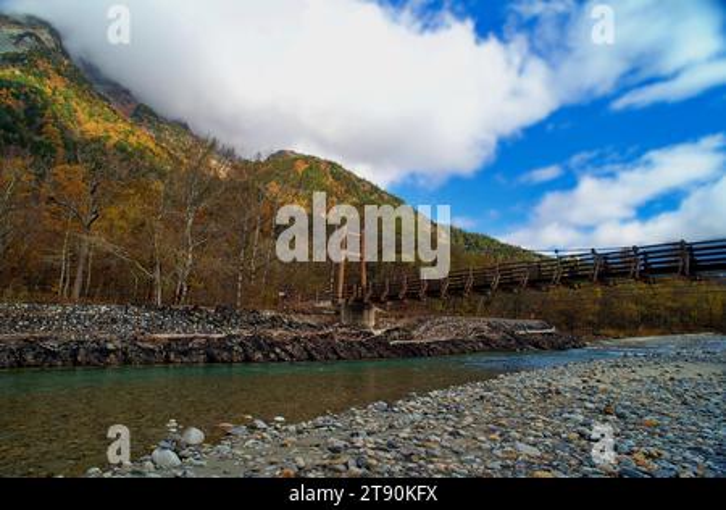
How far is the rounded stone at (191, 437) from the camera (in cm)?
654.1
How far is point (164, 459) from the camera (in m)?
5.264
